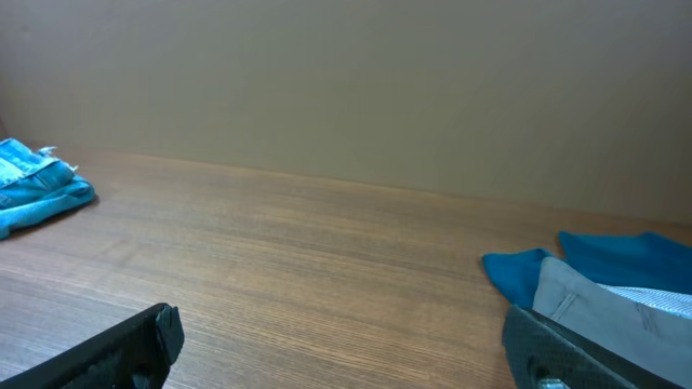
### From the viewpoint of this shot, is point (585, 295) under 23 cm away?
no

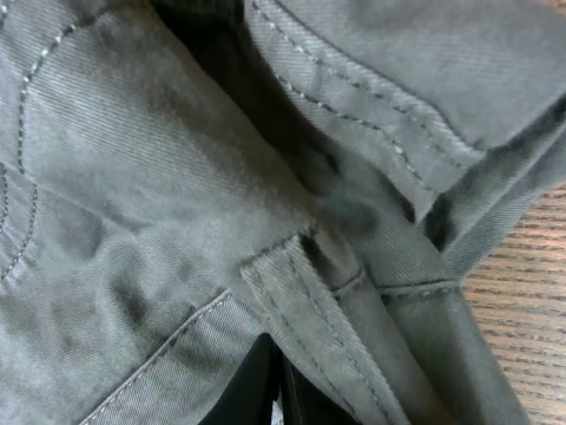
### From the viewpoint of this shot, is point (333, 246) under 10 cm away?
yes

